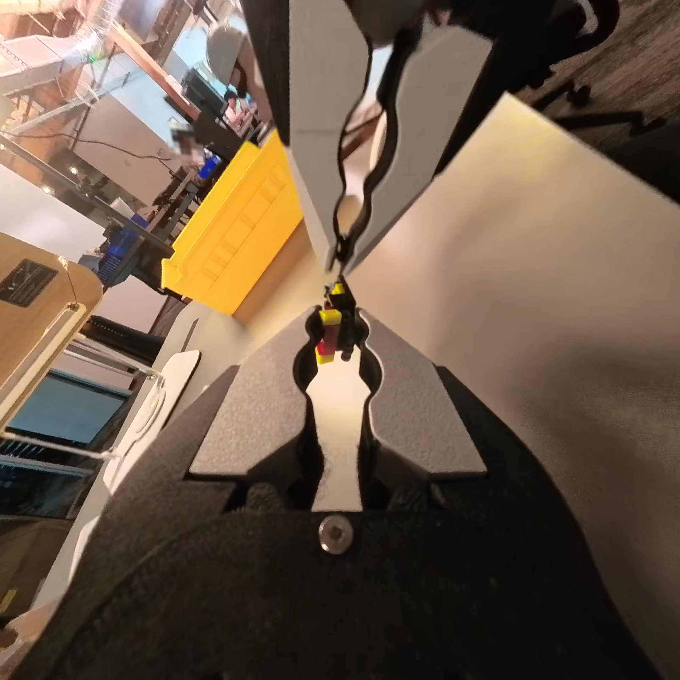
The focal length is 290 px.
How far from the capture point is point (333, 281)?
298 mm

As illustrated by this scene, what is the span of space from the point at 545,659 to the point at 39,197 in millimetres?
6697

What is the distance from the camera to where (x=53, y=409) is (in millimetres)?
3425

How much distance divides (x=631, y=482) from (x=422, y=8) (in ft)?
0.584

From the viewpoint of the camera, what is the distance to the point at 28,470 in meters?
3.886

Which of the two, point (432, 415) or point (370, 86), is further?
point (370, 86)

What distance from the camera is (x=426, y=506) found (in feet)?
0.204

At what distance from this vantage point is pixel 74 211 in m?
4.655

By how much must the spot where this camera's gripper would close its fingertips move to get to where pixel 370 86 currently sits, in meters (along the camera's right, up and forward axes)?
(0.053, 0.428, 0.346)

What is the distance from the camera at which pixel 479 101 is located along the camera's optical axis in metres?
0.101

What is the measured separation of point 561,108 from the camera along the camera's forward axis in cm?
112.0

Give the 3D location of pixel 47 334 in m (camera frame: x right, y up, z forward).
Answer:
(-0.380, 0.007, 0.370)

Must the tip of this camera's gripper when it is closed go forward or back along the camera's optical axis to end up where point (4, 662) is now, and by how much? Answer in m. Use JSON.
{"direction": "forward", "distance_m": 0.122}

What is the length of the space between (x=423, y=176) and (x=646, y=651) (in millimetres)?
167

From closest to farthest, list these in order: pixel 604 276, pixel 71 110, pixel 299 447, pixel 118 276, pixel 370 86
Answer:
pixel 299 447
pixel 604 276
pixel 370 86
pixel 118 276
pixel 71 110

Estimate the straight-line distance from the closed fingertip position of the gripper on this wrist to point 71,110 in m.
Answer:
7.457

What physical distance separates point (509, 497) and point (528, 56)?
0.133 meters

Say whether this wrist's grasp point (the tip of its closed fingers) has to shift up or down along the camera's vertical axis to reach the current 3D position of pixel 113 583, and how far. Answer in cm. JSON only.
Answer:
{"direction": "down", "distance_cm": 5.6}

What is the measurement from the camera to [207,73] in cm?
476.7

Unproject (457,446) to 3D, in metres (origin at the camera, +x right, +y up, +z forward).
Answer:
(0.029, -0.026, 0.070)

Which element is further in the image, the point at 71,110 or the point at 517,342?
the point at 71,110

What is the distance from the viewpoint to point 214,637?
1.55 inches

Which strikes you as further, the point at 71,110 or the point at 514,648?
the point at 71,110

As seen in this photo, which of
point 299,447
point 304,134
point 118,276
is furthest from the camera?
point 118,276

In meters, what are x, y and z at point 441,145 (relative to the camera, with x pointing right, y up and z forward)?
(0.039, 0.075, 0.110)

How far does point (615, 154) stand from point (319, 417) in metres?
0.315

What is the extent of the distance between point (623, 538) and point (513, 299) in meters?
0.108
